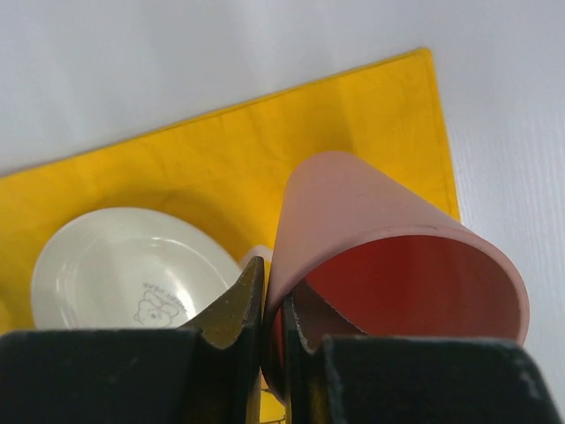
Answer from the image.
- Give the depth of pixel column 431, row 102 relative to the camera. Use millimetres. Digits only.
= 229
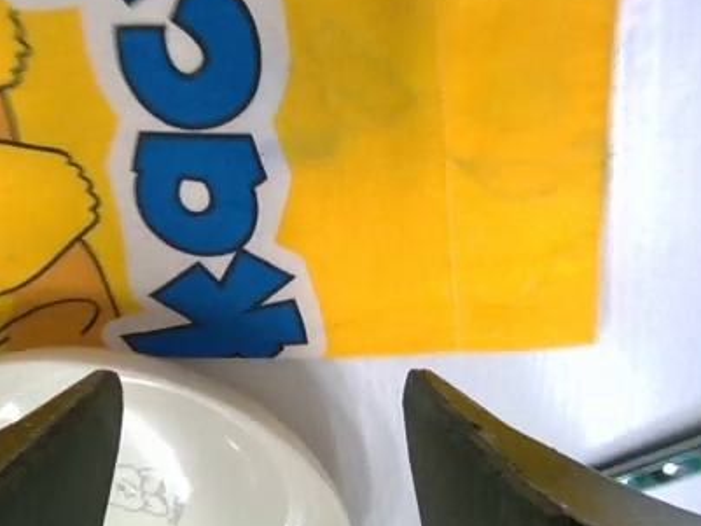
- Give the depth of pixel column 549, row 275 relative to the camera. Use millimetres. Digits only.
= 227
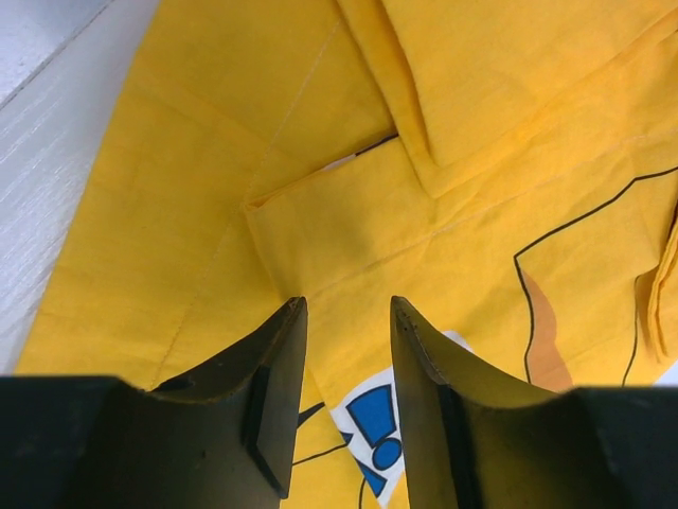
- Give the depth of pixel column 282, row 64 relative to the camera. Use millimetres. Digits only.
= 129
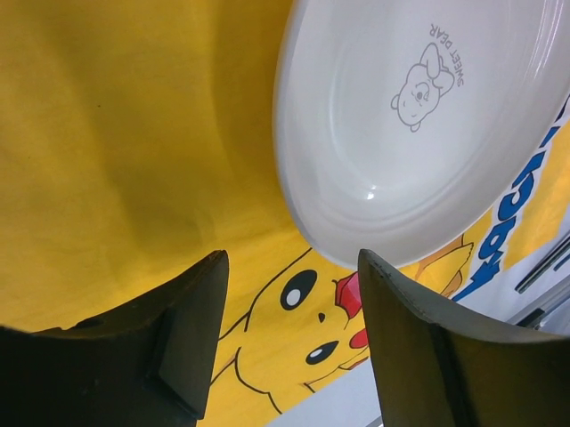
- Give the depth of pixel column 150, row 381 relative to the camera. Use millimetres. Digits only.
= 71
